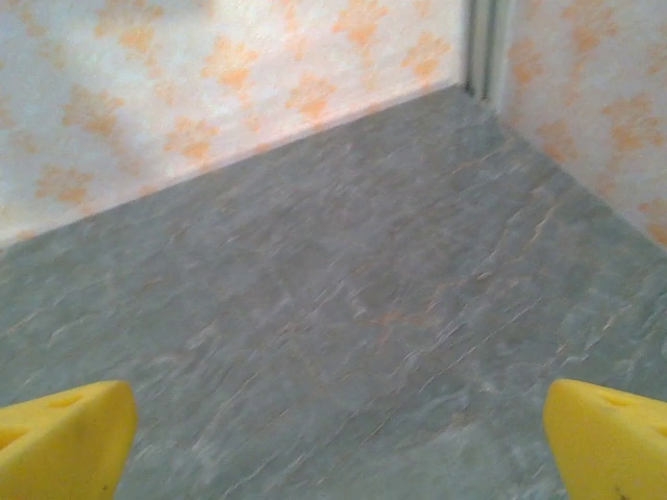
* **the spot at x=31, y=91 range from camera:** 14.6in.
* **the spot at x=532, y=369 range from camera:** 10.2in.
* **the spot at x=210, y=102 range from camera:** 16.9in.
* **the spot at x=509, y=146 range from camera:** 15.7in.
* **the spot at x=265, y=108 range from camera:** 17.9in.
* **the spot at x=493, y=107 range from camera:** 19.3in.
